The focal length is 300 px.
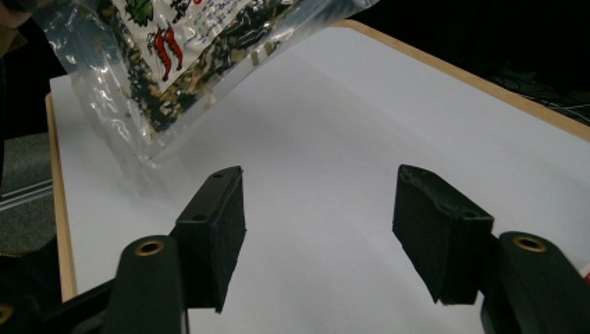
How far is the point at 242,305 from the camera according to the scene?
0.689ft

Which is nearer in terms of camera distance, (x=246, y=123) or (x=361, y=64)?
(x=246, y=123)

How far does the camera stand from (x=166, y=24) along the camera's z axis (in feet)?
0.76

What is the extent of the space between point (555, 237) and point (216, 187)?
297 mm

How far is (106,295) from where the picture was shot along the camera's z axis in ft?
0.21

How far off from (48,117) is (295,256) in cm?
36.2

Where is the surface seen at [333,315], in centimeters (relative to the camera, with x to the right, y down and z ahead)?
(2.7, 10.0, 20.5)

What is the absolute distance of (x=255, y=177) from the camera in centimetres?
29.8

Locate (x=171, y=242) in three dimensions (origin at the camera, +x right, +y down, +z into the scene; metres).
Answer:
(-0.027, 0.017, 0.067)

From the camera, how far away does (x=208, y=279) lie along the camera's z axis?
0.231ft

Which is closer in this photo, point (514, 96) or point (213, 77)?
point (213, 77)

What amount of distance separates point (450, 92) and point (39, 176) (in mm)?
1513

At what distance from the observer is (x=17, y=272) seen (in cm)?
31.3

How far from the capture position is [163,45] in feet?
0.78

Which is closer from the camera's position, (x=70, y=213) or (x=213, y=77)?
(x=213, y=77)

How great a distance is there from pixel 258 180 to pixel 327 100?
0.16 metres

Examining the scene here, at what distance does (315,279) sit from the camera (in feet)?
0.73

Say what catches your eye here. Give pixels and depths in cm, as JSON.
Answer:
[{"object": "bag", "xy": [188, 63], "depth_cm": 22.7}]
